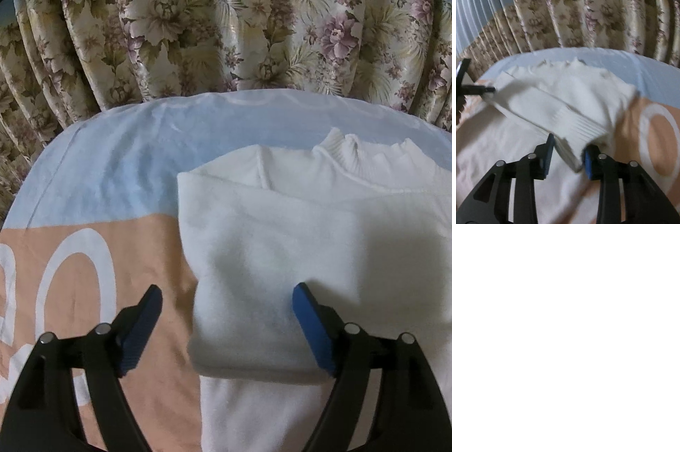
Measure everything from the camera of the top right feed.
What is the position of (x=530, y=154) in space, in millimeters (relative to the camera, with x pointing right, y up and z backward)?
(-31, -35, -79)

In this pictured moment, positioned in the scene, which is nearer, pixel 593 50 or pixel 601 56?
pixel 601 56

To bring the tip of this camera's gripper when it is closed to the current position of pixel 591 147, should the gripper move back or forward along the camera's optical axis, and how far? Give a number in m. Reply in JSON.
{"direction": "back", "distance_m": 0.033}

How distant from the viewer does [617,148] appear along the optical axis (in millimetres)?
132

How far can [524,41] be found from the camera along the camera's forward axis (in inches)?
25.27

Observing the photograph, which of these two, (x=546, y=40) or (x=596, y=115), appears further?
(x=546, y=40)

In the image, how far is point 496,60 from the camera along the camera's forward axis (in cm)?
95.7

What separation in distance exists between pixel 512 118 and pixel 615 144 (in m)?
0.187

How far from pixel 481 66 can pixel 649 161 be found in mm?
1968

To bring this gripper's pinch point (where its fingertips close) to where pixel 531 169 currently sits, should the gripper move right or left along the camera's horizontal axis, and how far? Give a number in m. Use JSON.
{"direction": "left", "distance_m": 0.025}

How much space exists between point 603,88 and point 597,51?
0.727 feet

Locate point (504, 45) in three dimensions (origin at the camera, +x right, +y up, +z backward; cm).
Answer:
(-59.4, 61.6, -71.5)

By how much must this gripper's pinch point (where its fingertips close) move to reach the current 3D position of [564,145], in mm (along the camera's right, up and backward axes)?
(-2, -6, 4)

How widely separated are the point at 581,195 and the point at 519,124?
155 millimetres

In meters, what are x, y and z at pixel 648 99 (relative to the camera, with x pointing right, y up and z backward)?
(0.159, 0.023, -0.167)

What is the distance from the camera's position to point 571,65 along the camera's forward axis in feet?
0.894

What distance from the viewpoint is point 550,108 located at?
0.178 metres

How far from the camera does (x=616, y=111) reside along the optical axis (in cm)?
14.7

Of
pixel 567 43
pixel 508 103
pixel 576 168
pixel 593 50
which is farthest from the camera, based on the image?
pixel 567 43

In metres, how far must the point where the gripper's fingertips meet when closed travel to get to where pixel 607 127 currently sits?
0.055

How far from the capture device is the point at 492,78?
1.271 ft

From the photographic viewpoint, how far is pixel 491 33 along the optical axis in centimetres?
57.1

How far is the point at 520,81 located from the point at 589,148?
0.886 feet

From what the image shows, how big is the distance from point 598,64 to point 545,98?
181 mm

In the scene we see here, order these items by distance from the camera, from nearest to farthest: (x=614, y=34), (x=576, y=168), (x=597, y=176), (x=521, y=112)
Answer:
(x=597, y=176), (x=576, y=168), (x=521, y=112), (x=614, y=34)

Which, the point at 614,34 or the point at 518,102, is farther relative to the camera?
the point at 614,34

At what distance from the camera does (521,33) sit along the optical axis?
0.584 metres
